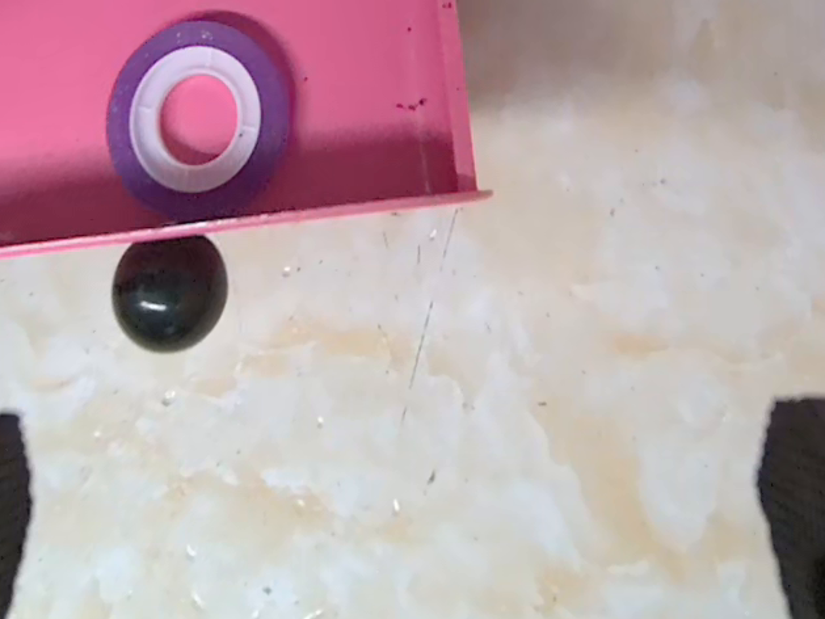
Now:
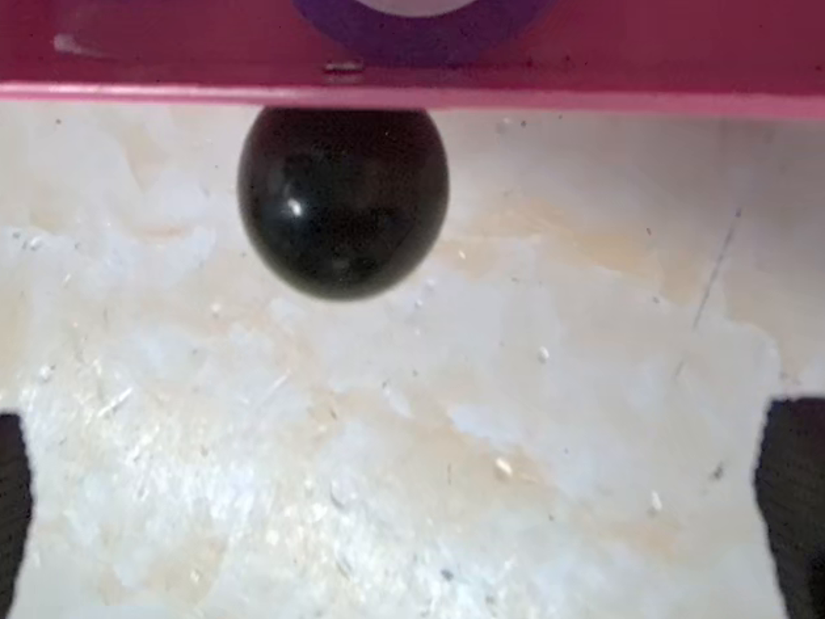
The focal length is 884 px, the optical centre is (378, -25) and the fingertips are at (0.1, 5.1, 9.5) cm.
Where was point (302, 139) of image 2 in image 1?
[147, 265]
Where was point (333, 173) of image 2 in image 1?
[162, 292]
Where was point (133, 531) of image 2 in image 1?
[42, 615]
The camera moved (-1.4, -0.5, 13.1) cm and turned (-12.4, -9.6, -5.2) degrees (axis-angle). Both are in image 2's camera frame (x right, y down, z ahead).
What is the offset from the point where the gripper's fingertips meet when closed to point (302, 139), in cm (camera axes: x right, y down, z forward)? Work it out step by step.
In image 1: (147, 265)
Lens distortion: small, but non-square pixels can throw off triangulation
Estimated depth ≈ 12.2 cm
Right of the camera ≈ -1.1 cm
Down from the camera ≈ 2.1 cm
From the fingertips = (right, down, depth) − fingertips = (-1.1, 2.1, 12.2) − (0.1, 5.1, 9.5) = (-1.2, -3.0, 2.7) cm
Would closing now pinch that exact spot? no
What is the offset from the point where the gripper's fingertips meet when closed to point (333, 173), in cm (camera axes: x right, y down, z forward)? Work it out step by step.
In image 1: (162, 292)
Lens distortion: small, but non-square pixels can throw off triangulation
Estimated depth ≈ 12.0 cm
Right of the camera ≈ -0.6 cm
Down from the camera ≈ 2.5 cm
From the fingertips = (right, down, depth) − fingertips = (-0.6, 2.5, 12.0) − (0.1, 5.1, 9.5) = (-0.7, -2.6, 2.5) cm
Would closing now pinch that exact spot? no
